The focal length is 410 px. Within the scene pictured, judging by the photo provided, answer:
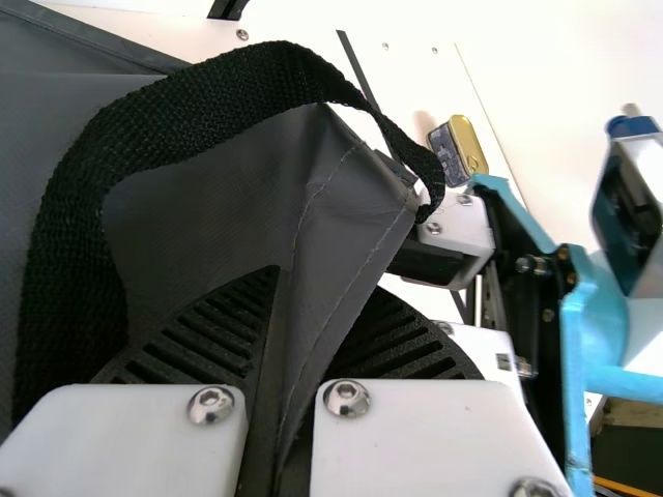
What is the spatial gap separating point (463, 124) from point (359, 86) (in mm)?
164

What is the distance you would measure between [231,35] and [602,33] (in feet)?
1.75

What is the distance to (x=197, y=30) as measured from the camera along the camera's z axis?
16.23 inches

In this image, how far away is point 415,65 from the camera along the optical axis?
640mm

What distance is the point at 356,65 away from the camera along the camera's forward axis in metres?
0.55

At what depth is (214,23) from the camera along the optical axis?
0.43m

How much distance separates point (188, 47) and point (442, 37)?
0.48 meters

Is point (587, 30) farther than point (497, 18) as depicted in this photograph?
No

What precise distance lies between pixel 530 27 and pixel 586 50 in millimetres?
97

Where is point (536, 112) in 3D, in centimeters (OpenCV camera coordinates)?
(34.7, -22.0, 67.9)

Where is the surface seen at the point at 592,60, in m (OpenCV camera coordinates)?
(0.392, -0.273, 0.601)

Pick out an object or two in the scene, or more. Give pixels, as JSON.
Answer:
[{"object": "fabric", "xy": [227, 197]}]

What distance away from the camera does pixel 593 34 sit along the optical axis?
0.59 m

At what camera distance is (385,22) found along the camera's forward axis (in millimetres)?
579

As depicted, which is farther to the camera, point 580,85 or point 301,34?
point 580,85

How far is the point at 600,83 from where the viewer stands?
601mm

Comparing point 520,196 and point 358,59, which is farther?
point 520,196

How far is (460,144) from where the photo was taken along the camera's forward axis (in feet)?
1.87
